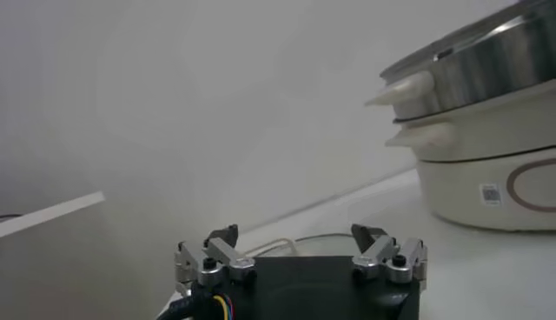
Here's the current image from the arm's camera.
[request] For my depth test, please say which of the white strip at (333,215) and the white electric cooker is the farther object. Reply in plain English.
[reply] The white strip, I'd say.
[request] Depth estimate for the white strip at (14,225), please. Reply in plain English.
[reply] The depth is 39.2 cm.
